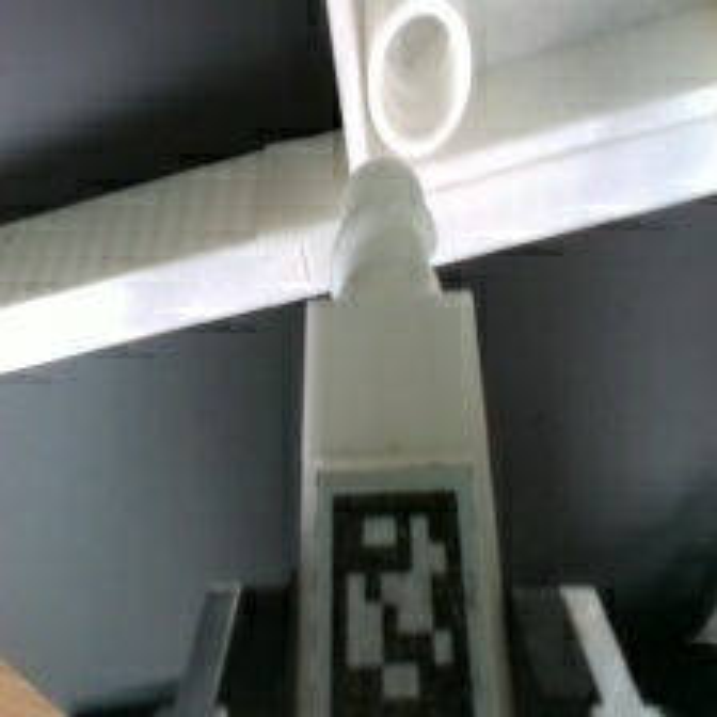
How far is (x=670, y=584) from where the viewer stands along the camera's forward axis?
38.5cm

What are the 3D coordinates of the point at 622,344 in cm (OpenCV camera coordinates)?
(13.3, -0.3, 26.2)

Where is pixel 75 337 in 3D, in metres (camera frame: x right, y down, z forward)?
(-0.117, -0.003, 0.206)

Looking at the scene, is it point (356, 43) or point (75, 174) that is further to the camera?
point (75, 174)

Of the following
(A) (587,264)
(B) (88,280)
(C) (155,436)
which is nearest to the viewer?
(B) (88,280)

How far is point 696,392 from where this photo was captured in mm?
281

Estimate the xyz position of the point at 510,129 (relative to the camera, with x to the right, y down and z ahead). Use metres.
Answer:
(0.050, -0.043, 0.173)

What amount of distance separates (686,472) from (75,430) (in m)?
0.364

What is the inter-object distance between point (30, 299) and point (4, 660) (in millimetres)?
323

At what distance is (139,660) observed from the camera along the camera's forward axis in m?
0.428

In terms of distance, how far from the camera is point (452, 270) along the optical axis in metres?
0.236

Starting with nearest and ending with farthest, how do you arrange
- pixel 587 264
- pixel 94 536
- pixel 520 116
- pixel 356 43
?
1. pixel 356 43
2. pixel 520 116
3. pixel 587 264
4. pixel 94 536

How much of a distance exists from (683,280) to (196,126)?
0.735 feet

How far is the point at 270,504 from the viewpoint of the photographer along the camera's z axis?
0.322m

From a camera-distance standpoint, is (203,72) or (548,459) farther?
(548,459)

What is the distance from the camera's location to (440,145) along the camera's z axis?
0.576 ft

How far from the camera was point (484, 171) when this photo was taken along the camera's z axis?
0.576ft

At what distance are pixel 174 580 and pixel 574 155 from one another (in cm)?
31.3

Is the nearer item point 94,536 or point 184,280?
point 184,280

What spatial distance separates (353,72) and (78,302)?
122 mm

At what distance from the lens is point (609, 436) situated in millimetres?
297

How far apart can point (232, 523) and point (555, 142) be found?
0.799 ft

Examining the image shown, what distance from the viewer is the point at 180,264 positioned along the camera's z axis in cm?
19.2
